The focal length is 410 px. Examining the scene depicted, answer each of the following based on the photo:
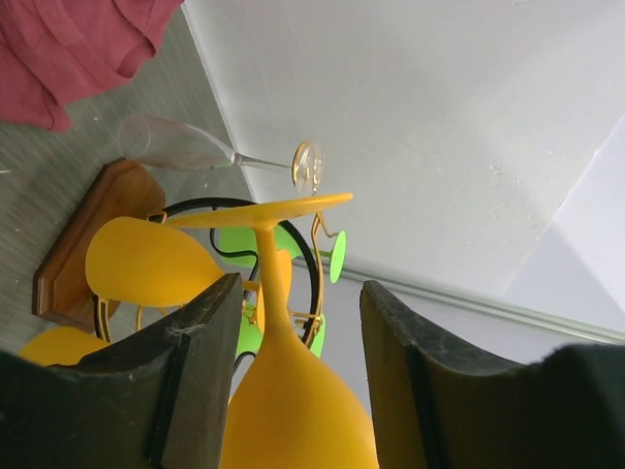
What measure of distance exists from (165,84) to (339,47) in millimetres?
242

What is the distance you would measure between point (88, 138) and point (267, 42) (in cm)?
28.6

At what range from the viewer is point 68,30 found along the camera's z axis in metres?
0.341

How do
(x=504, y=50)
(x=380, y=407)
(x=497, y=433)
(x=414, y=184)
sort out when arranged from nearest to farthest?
(x=497, y=433) → (x=380, y=407) → (x=504, y=50) → (x=414, y=184)

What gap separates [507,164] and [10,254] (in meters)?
0.657

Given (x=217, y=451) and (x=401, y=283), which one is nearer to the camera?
(x=217, y=451)

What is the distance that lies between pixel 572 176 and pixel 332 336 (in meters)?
0.625

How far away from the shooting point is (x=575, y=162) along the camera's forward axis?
58.6cm

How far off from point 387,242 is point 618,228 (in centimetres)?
41.5

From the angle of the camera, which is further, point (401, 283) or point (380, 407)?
point (401, 283)

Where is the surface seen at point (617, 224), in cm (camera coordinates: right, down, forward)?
(49.6, -1.6, 65.9)

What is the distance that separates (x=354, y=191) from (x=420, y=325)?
71.6 cm

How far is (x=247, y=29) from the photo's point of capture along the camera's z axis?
573 millimetres

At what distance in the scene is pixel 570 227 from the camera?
696 mm

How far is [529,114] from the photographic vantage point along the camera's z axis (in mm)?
546

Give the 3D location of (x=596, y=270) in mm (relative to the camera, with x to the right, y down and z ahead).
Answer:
(538, 68, 766)

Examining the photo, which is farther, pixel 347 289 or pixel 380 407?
pixel 347 289

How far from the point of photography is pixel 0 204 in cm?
37.0

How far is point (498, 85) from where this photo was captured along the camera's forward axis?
0.526m

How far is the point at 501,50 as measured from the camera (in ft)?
1.600

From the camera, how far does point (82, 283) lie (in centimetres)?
46.5

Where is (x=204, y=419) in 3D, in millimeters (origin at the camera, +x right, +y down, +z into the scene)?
(-26, 44, 94)

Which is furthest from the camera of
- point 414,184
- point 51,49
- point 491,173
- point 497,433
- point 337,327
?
point 337,327
